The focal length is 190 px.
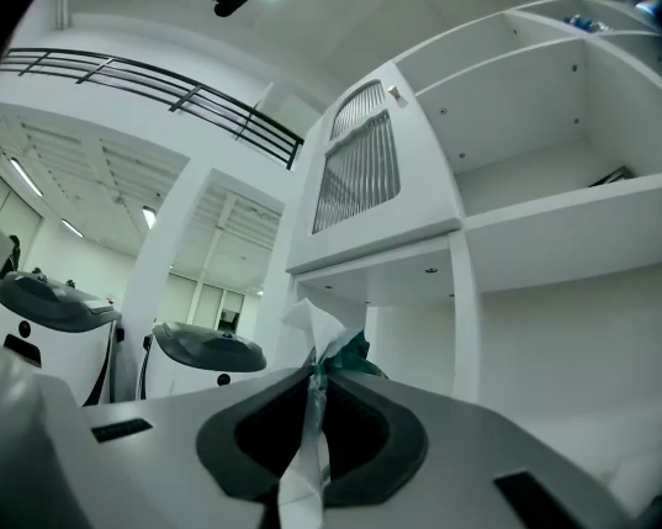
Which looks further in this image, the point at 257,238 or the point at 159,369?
the point at 257,238

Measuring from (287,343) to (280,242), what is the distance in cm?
126.0

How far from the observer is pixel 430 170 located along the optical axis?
194 mm

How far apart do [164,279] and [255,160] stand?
1.328m

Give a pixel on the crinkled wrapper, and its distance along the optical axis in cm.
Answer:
(316, 402), 9.1 cm

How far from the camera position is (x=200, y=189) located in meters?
1.255

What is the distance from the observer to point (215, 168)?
1.352m

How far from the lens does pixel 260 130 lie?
1993mm

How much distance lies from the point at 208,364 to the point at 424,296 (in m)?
0.715

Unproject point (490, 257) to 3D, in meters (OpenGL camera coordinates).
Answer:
(0.192, 0.011, -0.190)

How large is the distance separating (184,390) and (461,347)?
778mm

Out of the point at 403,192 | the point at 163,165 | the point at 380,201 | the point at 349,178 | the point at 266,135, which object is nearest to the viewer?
the point at 403,192

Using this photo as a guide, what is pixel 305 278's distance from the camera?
0.327 m

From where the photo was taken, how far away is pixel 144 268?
92.1 cm

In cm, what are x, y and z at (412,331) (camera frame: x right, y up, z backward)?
(20.3, -16.2, -42.9)

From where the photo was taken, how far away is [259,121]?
1.981 meters

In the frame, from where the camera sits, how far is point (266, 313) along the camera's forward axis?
47.45 inches

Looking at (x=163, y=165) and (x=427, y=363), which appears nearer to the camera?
(x=427, y=363)
